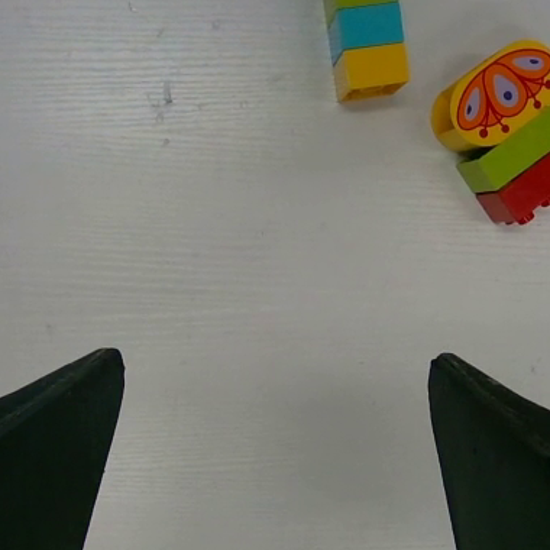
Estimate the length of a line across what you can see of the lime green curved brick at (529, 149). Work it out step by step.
Actual size ~ 2.0 cm
Edge pixels: (516, 130), (537, 161)
Size in pixels = sqrt((537 - 516)**2 + (161 - 130)**2) = 37 px
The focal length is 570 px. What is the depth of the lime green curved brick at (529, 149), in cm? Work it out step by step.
Depth = focal length * actual size / size in pixels = 570 * 2.0 / 37 = 30.8 cm
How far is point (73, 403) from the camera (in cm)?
11.6
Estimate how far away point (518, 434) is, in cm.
8.9
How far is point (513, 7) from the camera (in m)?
0.309
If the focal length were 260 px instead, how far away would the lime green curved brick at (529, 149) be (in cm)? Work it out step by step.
Depth = focal length * actual size / size in pixels = 260 * 2.0 / 37 = 14.1 cm
